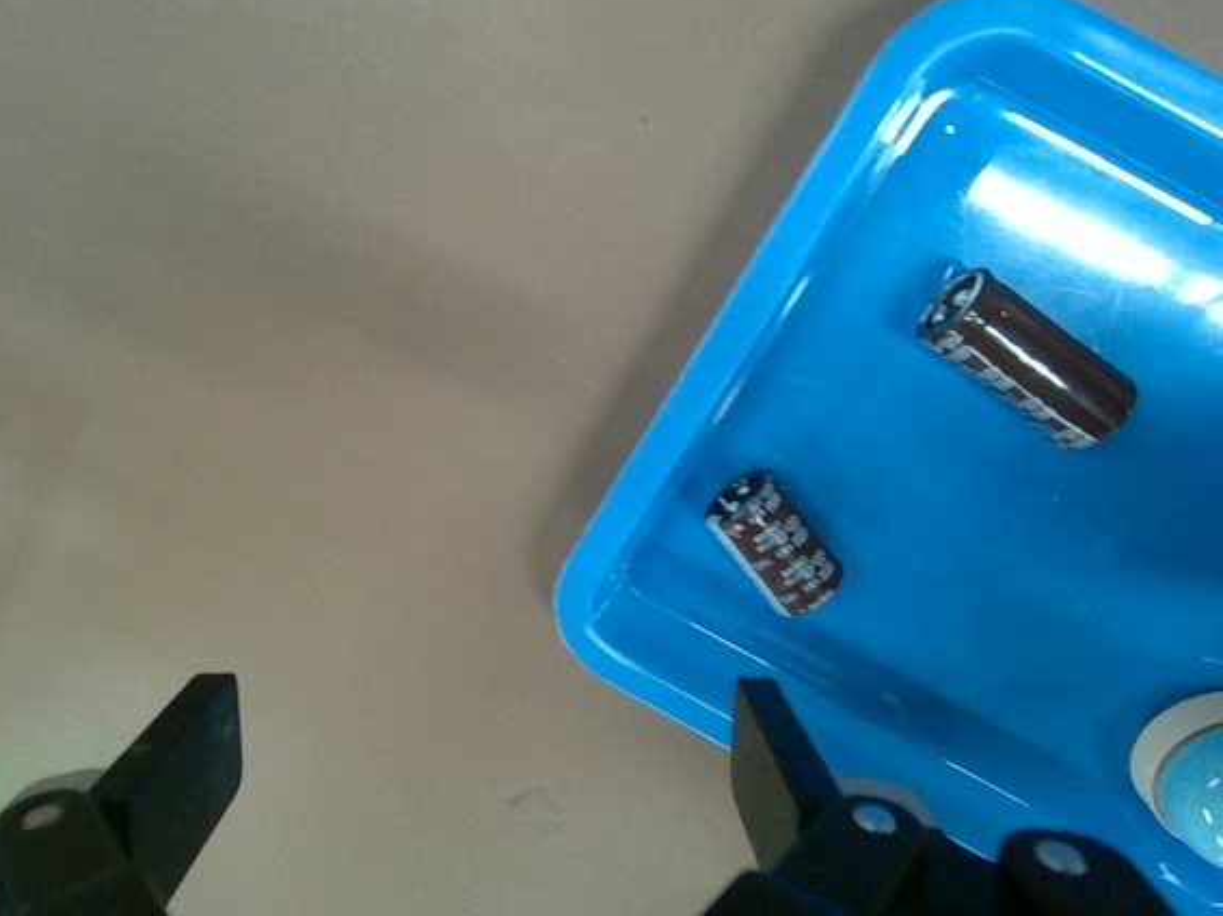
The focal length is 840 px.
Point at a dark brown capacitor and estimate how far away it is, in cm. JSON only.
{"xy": [979, 327], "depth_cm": 25.5}
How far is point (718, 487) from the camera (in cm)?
31.7
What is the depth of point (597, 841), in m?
0.385
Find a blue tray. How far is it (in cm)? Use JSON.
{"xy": [1023, 612], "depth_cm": 31.2}
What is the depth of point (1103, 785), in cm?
33.0
